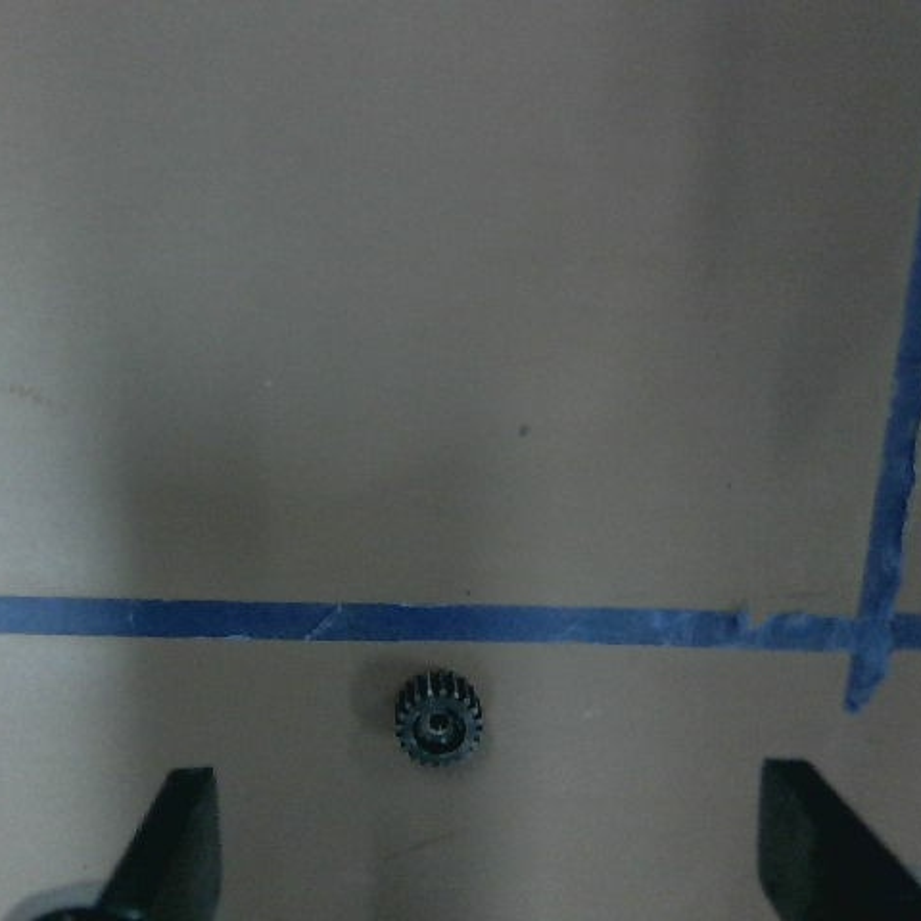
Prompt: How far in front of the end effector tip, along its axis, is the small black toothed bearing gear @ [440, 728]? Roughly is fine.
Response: 6 cm

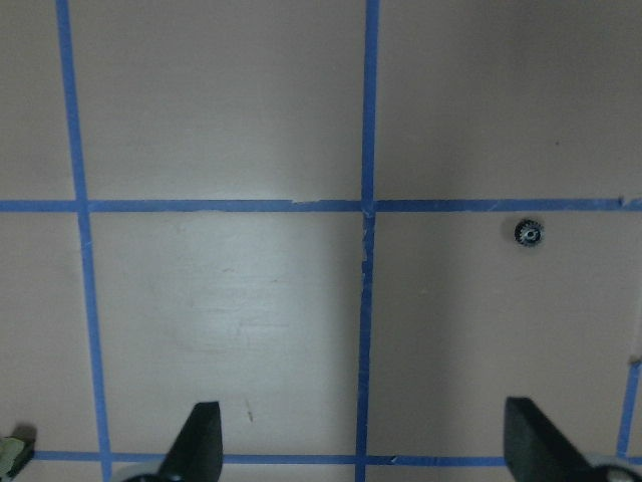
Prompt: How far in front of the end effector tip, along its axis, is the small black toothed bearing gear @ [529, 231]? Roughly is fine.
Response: 23 cm

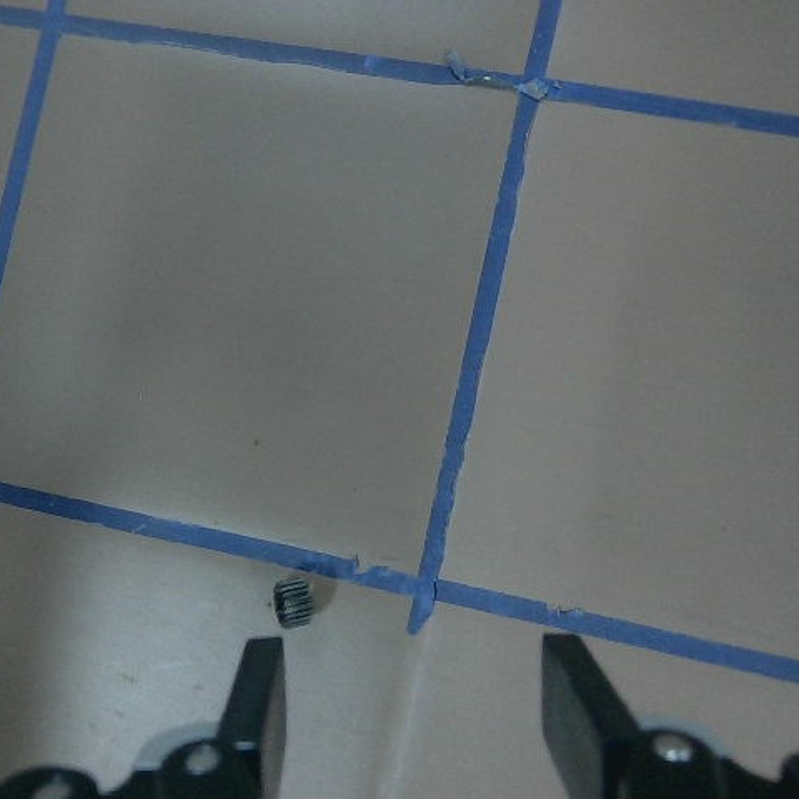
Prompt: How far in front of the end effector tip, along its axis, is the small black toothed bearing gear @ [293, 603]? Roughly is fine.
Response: 20 cm

